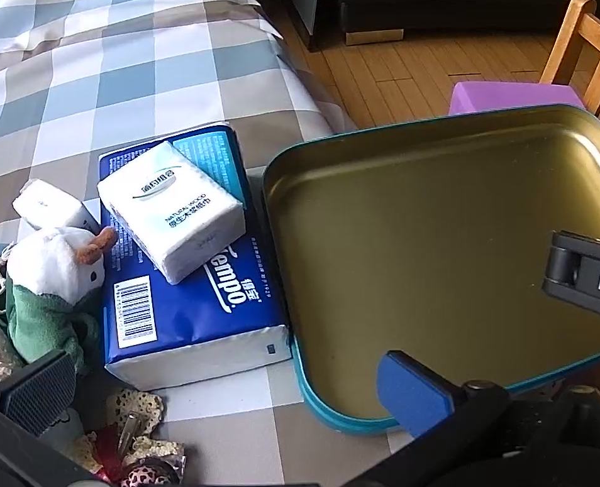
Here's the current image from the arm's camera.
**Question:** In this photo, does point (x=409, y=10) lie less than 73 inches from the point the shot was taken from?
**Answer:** yes

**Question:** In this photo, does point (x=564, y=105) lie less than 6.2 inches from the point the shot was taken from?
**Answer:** no

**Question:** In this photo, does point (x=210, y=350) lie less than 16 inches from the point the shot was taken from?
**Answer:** yes

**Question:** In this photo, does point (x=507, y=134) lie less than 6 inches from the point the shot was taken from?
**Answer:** no

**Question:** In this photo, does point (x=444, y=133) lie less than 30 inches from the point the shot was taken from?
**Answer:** yes

